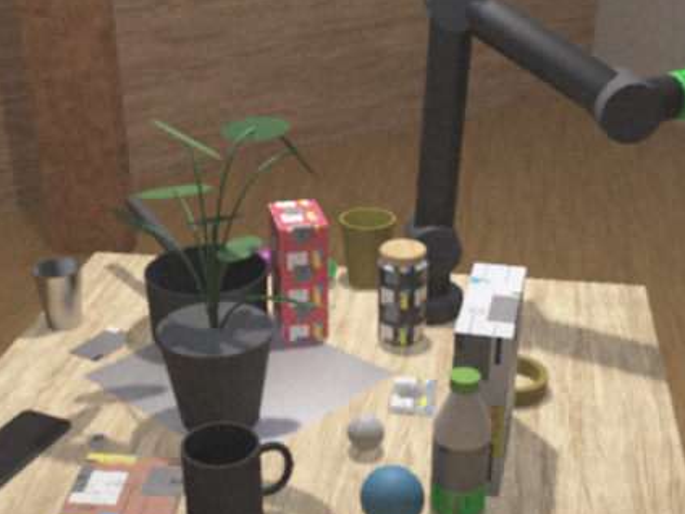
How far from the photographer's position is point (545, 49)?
1.247m

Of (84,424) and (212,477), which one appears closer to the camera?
(212,477)

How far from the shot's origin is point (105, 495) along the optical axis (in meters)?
1.067

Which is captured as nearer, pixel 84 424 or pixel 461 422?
pixel 461 422

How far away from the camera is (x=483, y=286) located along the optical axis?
1114mm

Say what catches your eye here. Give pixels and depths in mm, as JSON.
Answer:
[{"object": "mug", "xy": [231, 488], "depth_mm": 993}, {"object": "card", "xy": [414, 396], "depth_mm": 1274}, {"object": "jar", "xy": [401, 293], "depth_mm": 1352}, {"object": "box", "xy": [299, 269], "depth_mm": 1364}]

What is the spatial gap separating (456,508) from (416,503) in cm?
4.5

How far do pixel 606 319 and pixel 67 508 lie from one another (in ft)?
2.627

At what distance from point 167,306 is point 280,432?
0.834 feet

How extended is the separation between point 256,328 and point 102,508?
10.60 inches

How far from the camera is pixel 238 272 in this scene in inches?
58.29

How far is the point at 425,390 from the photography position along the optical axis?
4.226 feet

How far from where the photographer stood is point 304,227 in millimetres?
1341

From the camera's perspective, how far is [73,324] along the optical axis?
4.708 ft

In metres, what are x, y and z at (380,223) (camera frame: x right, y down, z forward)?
(0.057, -0.050, 1.572)

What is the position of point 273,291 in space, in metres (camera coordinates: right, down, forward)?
(-0.097, 0.050, 1.448)

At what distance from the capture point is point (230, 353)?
3.705 ft
